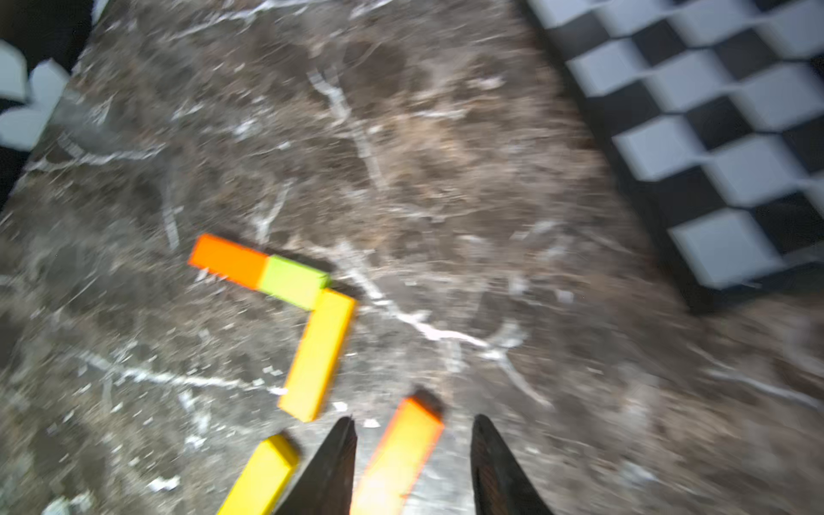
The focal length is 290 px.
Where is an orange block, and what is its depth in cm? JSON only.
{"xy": [413, 431], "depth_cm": 19.4}
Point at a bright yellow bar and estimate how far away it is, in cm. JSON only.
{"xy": [313, 365], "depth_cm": 22.3}
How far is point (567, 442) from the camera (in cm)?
18.2
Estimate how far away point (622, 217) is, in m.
0.200
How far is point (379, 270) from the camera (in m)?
0.241
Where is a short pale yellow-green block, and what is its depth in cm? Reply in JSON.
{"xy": [293, 281], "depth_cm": 24.4}
